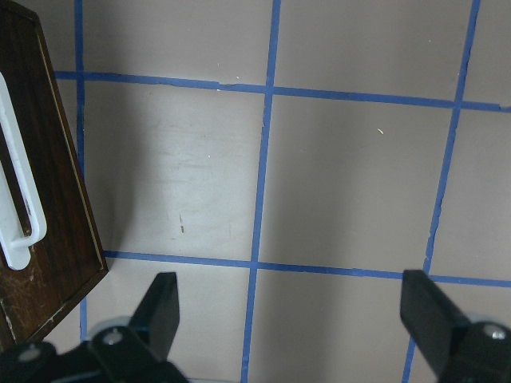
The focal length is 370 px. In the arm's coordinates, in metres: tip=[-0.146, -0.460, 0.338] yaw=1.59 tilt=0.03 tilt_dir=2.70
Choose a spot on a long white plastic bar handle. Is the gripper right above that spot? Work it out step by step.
Long white plastic bar handle: at (17, 243)
Spot straight below the gripper: (273, 173)
Gap right in the image ≈ -0.233 m
Gap up in the image ≈ -0.036 m
Image right, in the arm's axes = (cos(yaw), sin(yaw)) = (cos(1.59), sin(1.59)) = (-0.019, 1.000)
Image up, in the arm's axes = (-sin(yaw), cos(yaw)) = (-1.000, -0.019)
Move = gap right × image right + gap up × image up = -0.233 × (-0.019, 1.000) + (-0.036) × (-1.000, -0.019) = (0.040, -0.232) m
New position = tip + move = (-0.146, -0.460) + (0.040, -0.232) = (-0.106, -0.692) m
Length of the move = √(0.040² + (-0.232)²) = 0.235 m
Lined up (within 0.02 m)? 0.235 ≥ 0.02, so no
